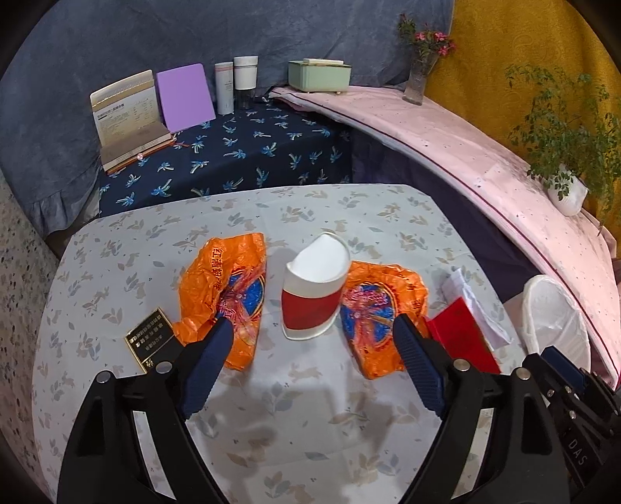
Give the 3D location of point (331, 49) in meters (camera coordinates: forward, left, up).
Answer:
(0.686, -0.080, 0.799)

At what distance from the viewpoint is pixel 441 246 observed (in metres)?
0.310

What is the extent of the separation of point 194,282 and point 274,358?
110mm

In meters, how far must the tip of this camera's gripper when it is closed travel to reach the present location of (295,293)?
0.040

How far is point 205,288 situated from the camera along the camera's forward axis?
219 mm

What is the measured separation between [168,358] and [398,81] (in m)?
1.364

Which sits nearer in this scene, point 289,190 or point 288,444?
point 288,444

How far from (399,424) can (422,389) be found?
0.463 ft

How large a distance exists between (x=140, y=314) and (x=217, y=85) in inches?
29.09

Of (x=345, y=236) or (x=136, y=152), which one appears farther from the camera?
(x=136, y=152)

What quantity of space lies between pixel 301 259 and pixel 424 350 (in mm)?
108

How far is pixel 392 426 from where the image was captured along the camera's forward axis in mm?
161

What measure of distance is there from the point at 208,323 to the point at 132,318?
0.343ft

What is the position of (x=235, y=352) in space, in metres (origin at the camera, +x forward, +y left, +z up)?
(0.190, 0.067, -0.089)

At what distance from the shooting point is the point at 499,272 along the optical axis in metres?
0.514

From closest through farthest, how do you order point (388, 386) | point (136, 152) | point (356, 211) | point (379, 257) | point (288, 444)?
point (288, 444) → point (388, 386) → point (379, 257) → point (356, 211) → point (136, 152)

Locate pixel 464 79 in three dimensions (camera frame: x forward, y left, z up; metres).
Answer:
(0.685, -0.679, 0.765)

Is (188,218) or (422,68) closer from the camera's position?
(188,218)

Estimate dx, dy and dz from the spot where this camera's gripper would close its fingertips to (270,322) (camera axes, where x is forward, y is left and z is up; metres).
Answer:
(0.093, 0.040, -0.034)

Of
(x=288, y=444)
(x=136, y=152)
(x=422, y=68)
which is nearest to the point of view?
(x=288, y=444)

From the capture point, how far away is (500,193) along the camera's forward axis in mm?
364

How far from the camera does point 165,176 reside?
421 mm

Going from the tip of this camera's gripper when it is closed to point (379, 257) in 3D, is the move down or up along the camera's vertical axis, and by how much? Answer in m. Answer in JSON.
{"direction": "up", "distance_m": 0.028}

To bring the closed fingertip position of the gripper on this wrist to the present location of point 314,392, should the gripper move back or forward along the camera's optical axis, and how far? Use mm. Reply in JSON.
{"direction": "forward", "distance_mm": 51}

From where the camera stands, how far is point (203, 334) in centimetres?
18.9

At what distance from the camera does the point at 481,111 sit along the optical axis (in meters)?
0.720

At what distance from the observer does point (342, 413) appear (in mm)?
170
